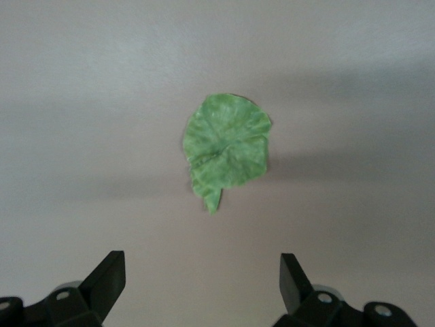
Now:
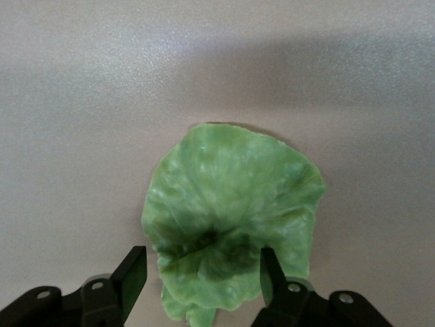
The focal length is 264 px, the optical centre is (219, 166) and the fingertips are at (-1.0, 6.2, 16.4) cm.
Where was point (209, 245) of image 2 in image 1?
[216, 153]
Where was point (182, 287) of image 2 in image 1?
[203, 177]
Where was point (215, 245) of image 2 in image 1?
[219, 153]
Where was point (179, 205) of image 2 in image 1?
[201, 134]
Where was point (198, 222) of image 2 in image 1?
[210, 142]
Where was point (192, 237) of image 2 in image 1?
[208, 150]
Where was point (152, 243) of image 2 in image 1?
[188, 156]
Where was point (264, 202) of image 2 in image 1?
[242, 131]
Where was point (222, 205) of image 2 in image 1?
[222, 132]
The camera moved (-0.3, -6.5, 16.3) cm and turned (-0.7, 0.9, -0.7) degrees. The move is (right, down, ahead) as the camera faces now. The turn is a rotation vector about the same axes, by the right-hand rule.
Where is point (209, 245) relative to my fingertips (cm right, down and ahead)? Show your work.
Same point in image 1: (216, 153)
Lens distortion: small
With the camera's turn undone = (216, 153) rotated by (0.7, -0.9, 0.7) degrees = (212, 150)
Parallax in y = 150 - 245 = -95 px
Pixels from centre = 150 - 166 = -16 px
Depth = (focal length * move down - pixels from centre * move ahead) / parallax = (264 * (-6.5) - (-16) * 16.3) / (-95) = (-1716 - (-260.8)) / (-95) = -1455.2 / (-95) = 15.3 cm
Right of the camera = (x - centre x) * depth / focal length = (209 - 219) * 15.3 / 264 = -0.6 cm
Down from the camera = (y - centre y) * depth / focal length = (245 - 166) * 15.3 / 264 = 4.6 cm
Offset = (right, down, depth) - fingertips = (-0.6, 4.6, 15.3) - (-1.0, 6.2, 16.4) = (0.4, -1.6, -1.1) cm
Would the fingertips close on that exact spot? maybe
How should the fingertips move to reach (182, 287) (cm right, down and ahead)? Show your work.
Same point in image 1: (203, 177)
Lens distortion: small
With the camera's turn undone = (203, 177) rotated by (0.7, -0.9, 0.7) degrees = (199, 174)
Parallax in y = 174 - 287 = -113 px
Pixels from centre = 174 - 166 = 8 px
Depth = (focal length * move down - pixels from centre * move ahead) / parallax = (264 * (-6.5) - 8 * 16.3) / (-113) = (-1716 - 130.4) / (-113) = -1846.4 / (-113) = 16.3 cm
Right of the camera = (x - centre x) * depth / focal length = (182 - 219) * 16.3 / 264 = -2.3 cm
Down from the camera = (y - centre y) * depth / focal length = (287 - 166) * 16.3 / 264 = 7.5 cm
Offset = (right, down, depth) - fingertips = (-2.3, 7.5, 16.3) - (-1.0, 6.2, 16.4) = (-1.3, 1.3, -0.1) cm
Would the fingertips close on that exact spot? maybe
